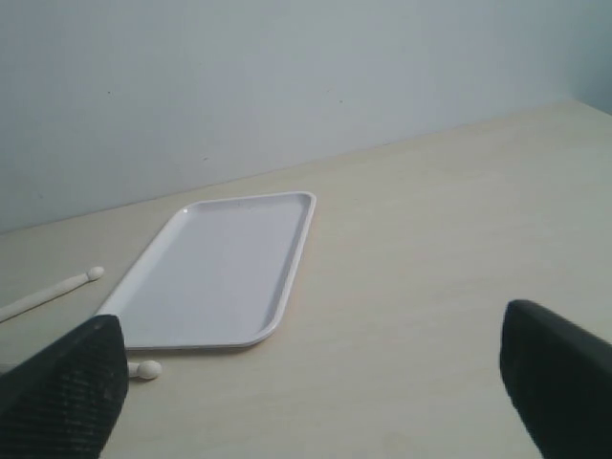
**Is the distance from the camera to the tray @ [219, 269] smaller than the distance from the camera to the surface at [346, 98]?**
yes

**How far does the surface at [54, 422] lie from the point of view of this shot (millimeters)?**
90 millimeters

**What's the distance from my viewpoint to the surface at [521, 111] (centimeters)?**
68.6 centimeters

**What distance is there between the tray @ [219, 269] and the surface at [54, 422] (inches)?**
16.6 inches

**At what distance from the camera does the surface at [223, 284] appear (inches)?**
19.0 inches

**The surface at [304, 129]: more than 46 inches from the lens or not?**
no

